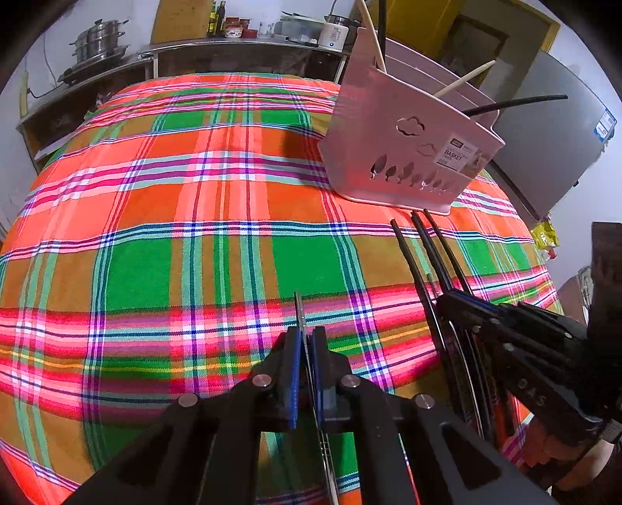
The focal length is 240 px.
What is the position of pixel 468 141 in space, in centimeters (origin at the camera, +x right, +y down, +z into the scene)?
(13.3, -10.9, 14.4)

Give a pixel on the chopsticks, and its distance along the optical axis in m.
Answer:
(404,249), 0.179 m

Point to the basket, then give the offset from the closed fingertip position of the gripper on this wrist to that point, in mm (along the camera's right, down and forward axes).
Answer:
[408,128], offset (73, -139, 9)

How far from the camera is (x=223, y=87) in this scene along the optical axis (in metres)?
0.27

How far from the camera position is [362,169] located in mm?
176

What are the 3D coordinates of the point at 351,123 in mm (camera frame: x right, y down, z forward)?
(34, -117, 161)

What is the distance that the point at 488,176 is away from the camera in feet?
1.16

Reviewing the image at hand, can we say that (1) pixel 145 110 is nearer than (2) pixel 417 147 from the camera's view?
No

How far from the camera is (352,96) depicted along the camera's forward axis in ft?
0.50

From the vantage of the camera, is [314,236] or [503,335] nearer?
[503,335]

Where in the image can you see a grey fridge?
[552,144]

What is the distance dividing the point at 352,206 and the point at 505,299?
0.641ft

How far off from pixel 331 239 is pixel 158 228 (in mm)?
119

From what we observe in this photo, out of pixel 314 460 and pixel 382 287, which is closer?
pixel 314 460

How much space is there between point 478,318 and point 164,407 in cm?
19.0

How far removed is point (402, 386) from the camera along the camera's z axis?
0.414ft

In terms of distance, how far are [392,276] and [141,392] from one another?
174 millimetres

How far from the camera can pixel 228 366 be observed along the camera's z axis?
11.1 centimetres

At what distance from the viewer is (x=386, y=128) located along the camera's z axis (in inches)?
5.53

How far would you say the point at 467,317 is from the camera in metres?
0.13
